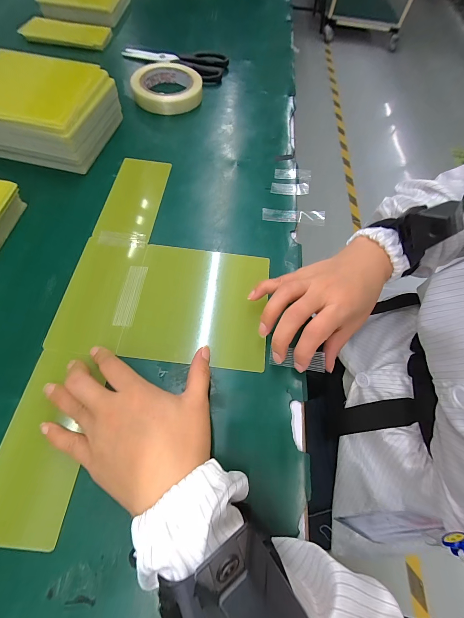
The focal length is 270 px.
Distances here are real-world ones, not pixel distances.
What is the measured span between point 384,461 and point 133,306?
35.5 centimetres

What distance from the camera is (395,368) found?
338 mm

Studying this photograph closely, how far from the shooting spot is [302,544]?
19.2cm

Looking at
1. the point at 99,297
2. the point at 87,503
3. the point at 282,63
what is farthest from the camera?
the point at 282,63

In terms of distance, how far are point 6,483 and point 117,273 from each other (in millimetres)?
202

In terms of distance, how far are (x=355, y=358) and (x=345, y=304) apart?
0.19 m

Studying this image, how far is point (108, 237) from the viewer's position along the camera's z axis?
0.32 m

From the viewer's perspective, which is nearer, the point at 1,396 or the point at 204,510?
the point at 204,510

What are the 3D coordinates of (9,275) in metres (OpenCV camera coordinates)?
(-0.238, -0.036, 0.292)

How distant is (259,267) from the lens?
1.028ft

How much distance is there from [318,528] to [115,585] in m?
0.29

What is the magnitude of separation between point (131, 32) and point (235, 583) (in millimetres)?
887

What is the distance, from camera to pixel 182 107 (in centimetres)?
43.1

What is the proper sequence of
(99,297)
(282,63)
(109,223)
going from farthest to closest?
(282,63), (109,223), (99,297)

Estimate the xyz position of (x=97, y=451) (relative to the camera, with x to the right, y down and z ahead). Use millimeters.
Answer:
(-96, 101, 194)

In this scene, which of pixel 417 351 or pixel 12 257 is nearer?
pixel 12 257

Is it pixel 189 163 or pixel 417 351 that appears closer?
pixel 417 351

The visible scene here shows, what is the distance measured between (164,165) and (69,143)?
113 millimetres

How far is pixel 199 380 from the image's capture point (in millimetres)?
233

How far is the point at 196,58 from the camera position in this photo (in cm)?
48.9

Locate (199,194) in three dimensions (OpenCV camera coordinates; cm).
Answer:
(-4.3, -15.1, 35.8)

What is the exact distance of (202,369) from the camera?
0.24 metres

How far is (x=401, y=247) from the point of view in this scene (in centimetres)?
26.8
